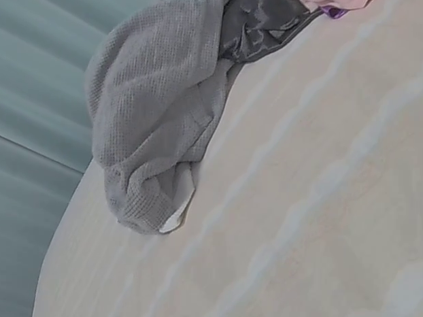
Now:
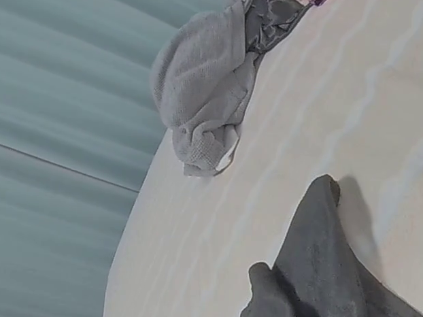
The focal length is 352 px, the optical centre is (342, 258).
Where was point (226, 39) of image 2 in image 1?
[193, 38]
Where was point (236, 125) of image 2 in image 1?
[193, 164]
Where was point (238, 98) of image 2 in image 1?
[199, 127]
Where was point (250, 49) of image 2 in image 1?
[224, 56]
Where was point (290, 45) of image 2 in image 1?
[283, 67]
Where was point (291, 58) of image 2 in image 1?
[283, 92]
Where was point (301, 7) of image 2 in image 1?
[306, 12]
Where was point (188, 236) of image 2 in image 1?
[120, 304]
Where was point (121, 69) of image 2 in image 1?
[79, 33]
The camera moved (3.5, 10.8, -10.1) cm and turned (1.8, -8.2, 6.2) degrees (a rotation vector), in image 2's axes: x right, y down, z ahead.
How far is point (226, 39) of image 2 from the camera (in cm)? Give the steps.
Same point in image 1: (193, 38)
Lens distortion: too large to triangulate
Depth by eye ≈ 41.0 cm
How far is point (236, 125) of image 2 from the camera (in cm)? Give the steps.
Same point in image 1: (193, 164)
Lens distortion: too large to triangulate
Depth by eye ≈ 43.4 cm
